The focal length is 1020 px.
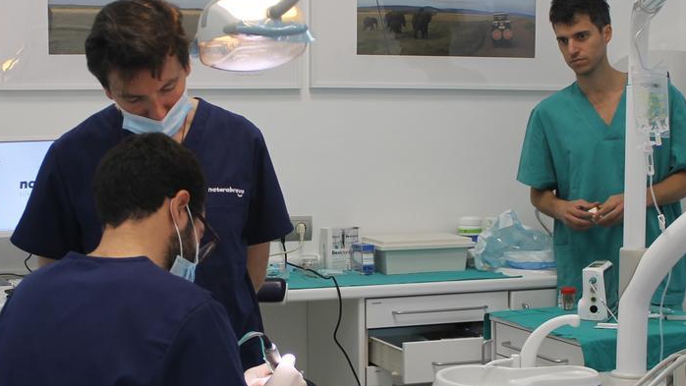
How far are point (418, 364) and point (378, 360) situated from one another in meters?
0.19

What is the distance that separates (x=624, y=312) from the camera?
1839 millimetres

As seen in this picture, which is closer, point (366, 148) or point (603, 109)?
point (603, 109)

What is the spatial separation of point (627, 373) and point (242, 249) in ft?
2.73

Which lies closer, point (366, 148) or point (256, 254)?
point (256, 254)

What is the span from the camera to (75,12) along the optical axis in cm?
366

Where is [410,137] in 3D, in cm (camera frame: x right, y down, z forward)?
(27, -23, 420)

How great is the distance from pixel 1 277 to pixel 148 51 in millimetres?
1822

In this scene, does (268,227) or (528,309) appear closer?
(268,227)

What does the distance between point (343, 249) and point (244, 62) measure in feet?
6.66

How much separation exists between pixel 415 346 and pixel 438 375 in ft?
4.87

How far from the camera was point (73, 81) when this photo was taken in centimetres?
367

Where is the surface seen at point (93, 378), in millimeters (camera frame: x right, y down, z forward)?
(-334, 249, 1343)

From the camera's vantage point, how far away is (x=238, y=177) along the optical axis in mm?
2202

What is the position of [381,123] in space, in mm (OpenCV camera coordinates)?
(155, -280, 4150)

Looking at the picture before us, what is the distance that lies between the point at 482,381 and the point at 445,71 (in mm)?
2473

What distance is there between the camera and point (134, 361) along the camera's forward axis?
1336 millimetres

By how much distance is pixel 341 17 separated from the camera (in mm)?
4051

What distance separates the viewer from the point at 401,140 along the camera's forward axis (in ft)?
13.7

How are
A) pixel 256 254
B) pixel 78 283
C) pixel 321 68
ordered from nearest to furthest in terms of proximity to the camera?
pixel 78 283, pixel 256 254, pixel 321 68

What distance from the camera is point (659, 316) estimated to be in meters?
2.71

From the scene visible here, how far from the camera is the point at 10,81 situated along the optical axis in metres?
3.59

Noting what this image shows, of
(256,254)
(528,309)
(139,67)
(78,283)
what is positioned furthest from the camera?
(528,309)
